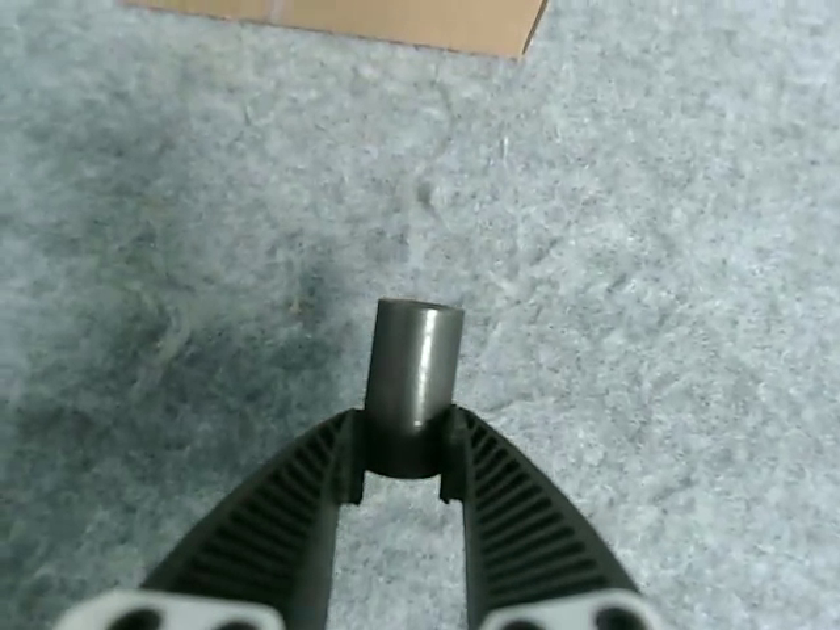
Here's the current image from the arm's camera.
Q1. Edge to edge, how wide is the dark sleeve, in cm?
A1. 1.9cm

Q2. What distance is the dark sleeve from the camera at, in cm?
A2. 12.3cm

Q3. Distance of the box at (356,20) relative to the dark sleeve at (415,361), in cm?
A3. 14.7cm

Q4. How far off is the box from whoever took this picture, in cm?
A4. 21.2cm

